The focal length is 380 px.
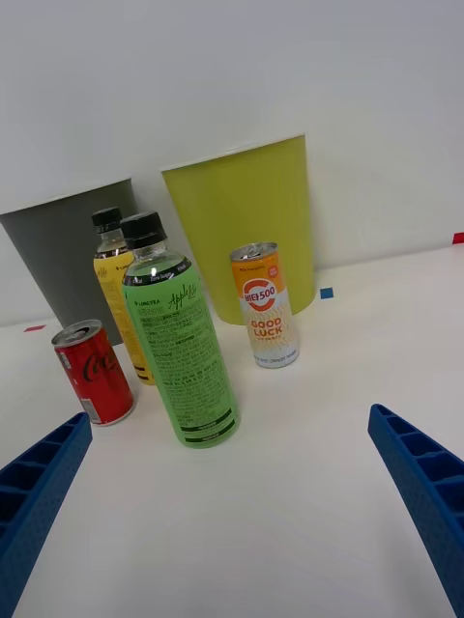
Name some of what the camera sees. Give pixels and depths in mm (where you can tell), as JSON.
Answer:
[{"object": "yellow-label bottle", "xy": [118, 289]}, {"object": "short red can", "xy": [95, 372], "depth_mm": 380}, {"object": "light green bin", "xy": [246, 223], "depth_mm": 467}, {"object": "gray bin", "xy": [67, 240], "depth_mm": 504}, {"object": "green-label bottle", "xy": [179, 343], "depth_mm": 294}]

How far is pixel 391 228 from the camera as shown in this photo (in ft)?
2.058

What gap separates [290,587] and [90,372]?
0.840ft

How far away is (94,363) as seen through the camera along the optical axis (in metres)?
0.378

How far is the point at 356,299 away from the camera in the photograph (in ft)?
1.759

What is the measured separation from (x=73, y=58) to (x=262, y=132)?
0.295 meters

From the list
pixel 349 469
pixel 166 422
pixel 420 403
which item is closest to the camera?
pixel 349 469

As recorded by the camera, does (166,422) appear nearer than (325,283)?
Yes

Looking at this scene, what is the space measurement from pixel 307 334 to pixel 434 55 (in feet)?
1.373

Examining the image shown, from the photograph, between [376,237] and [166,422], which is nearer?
[166,422]

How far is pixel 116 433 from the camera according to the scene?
392 mm

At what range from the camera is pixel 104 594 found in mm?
245

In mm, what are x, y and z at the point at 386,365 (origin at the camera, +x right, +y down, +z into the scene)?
(160, 57, 388)

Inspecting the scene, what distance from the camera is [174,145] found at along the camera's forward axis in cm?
59.5

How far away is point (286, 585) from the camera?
0.735 ft

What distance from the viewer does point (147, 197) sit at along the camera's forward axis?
2.105 feet

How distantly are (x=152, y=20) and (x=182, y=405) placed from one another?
525mm

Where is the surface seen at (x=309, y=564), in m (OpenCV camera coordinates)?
(0.049, 0.157, 0.232)
